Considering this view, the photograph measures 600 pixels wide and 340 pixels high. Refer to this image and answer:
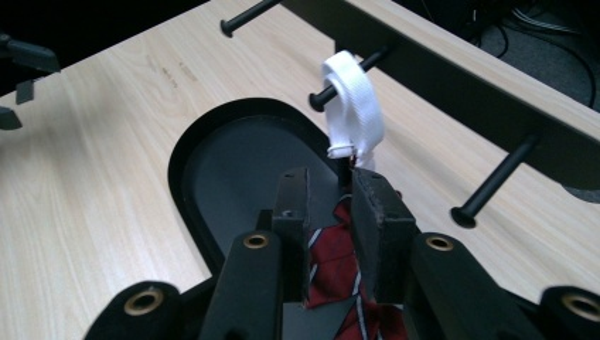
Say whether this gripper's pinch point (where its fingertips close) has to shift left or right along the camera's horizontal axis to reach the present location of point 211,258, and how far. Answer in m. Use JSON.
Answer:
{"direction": "left", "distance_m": 0.085}

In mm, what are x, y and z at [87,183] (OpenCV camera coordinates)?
(-237, 15, 340)

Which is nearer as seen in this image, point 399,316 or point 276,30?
point 399,316

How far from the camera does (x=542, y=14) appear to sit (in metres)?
1.363

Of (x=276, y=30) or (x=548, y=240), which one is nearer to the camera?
(x=548, y=240)

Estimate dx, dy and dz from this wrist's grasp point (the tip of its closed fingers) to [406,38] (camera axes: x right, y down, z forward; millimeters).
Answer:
(33, -57, 6)

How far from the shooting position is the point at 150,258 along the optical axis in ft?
0.938

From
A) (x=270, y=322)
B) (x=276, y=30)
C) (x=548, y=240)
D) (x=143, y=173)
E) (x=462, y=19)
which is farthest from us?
(x=462, y=19)

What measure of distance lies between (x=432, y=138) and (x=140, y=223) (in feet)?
1.021

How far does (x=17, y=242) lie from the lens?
1.012 ft

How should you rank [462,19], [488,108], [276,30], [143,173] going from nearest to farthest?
[488,108], [143,173], [276,30], [462,19]

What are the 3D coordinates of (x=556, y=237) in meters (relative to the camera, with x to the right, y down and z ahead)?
(0.217, 0.057, 0.257)

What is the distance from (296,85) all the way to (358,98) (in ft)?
0.908

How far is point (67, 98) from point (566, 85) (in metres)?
1.564

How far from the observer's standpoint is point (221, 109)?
34.1 cm

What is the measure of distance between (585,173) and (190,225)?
269mm

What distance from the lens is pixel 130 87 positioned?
1.377ft

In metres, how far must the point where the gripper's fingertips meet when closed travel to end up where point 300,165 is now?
0.208

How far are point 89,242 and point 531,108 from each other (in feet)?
1.176

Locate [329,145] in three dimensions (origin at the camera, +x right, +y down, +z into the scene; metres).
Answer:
(0.029, -0.024, 0.301)

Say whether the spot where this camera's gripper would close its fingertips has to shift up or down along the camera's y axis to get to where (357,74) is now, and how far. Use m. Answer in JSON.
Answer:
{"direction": "up", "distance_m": 0.044}

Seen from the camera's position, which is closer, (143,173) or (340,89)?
(340,89)

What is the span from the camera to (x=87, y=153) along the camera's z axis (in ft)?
1.193

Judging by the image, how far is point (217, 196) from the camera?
12.27 inches

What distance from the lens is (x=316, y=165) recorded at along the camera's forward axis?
1.040ft

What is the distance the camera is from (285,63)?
0.412 metres

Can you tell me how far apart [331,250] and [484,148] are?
0.189 metres
